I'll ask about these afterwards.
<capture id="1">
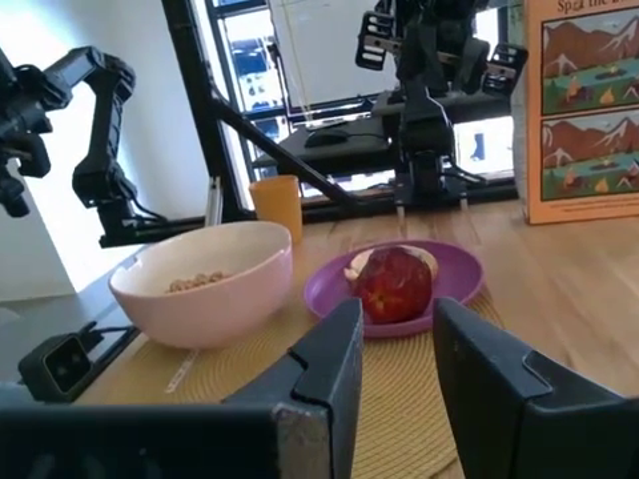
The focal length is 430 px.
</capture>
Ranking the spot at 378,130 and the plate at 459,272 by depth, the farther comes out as the spot at 378,130.
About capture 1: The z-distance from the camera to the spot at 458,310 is 9.1 centimeters.
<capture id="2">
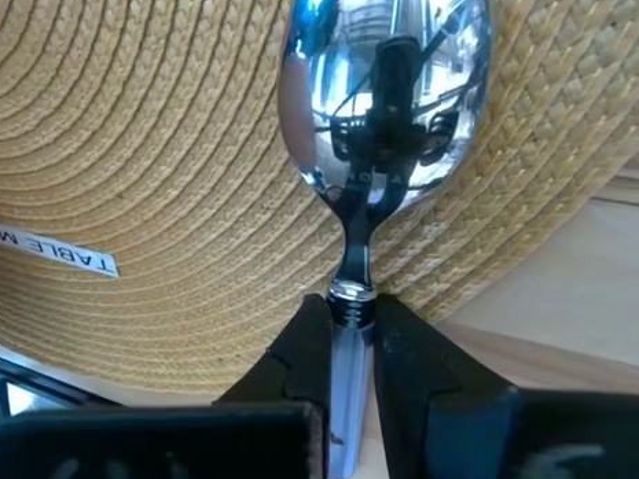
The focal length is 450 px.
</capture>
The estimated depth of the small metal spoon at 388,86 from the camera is 7.3 centimeters.
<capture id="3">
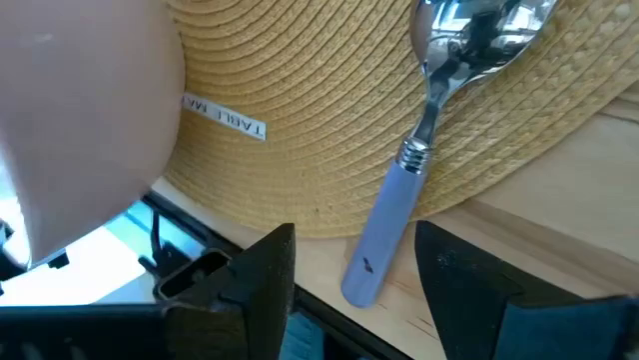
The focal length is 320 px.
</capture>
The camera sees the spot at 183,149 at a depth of 20.7 centimeters.
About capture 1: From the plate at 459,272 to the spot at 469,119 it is 65.7 centimeters.
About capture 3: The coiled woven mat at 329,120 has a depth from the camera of 13.5 centimeters.
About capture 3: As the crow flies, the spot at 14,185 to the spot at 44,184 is 0.8 centimeters.
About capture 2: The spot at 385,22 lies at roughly 7.0 centimeters from the camera.
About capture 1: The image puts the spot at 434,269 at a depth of 46.8 centimeters.
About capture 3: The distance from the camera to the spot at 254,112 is 15.9 centimeters.
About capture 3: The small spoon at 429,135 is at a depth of 10.7 centimeters.
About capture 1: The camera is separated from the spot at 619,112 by 50.9 centimeters.
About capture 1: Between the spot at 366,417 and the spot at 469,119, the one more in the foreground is the spot at 366,417.
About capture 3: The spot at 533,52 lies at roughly 8.8 centimeters from the camera.
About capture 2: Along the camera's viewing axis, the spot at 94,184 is 12.2 centimeters out.
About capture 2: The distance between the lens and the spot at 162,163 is 11.1 centimeters.
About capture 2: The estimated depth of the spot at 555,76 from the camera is 7.3 centimeters.
